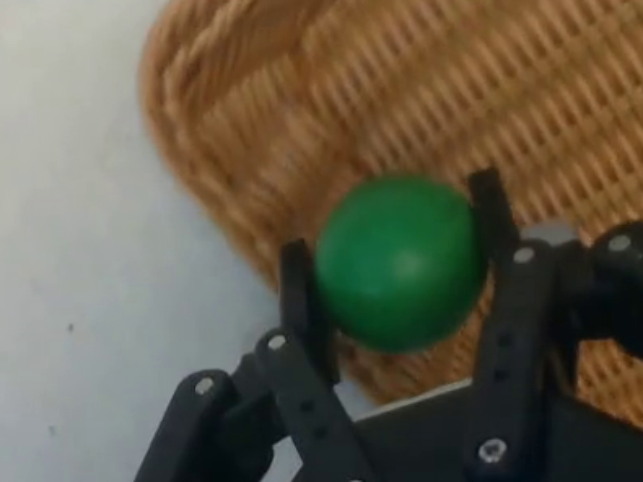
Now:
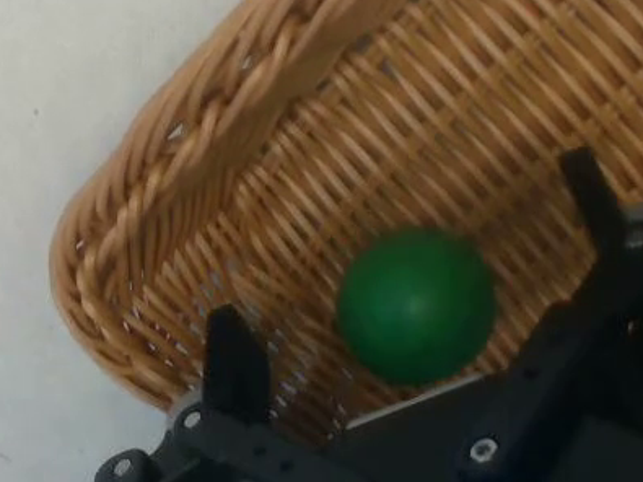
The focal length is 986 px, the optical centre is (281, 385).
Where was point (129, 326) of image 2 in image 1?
[199, 133]
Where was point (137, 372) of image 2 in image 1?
[201, 181]
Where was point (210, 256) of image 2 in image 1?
[271, 93]
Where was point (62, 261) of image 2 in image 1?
[155, 56]
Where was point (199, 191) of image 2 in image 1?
[278, 18]
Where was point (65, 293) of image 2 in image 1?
[150, 90]
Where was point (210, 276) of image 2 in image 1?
[270, 110]
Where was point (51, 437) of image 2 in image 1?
[85, 270]
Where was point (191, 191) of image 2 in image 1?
[273, 14]
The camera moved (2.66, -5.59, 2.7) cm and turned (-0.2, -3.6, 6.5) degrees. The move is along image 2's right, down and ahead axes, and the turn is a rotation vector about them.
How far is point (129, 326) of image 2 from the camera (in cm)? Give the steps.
Same point in image 1: (199, 133)
Lens distortion: small
Corrected for the turn = (199, 133) rotated by (0.2, 3.6, -6.5) degrees = (233, 138)
Parallax in y = 138 − 326 = -188 px
Pixels from centre = 138 − 385 = -247 px
Depth = (focal length × move down − pixels from centre × move ahead) / parallax = (986 × (-5.59) − (-247) × 2.7) / (-188) = (-5511.74 − (-666.9)) / (-188) = -4844.84 / (-188) = 25.8 cm
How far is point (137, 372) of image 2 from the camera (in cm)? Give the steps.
Same point in image 1: (201, 181)
Lens distortion: small
Corrected for the turn = (201, 181) rotated by (0.2, 3.6, -6.5) degrees = (240, 185)
Parallax in y = 185 − 372 = -187 px
Pixels from centre = 185 − 385 = -200 px
Depth = (focal length × move down − pixels from centre × move ahead) / parallax = (986 × (-5.59) − (-200) × 2.7) / (-187) = (-5511.74 − (-540)) / (-187) = -4971.74 / (-187) = 26.6 cm
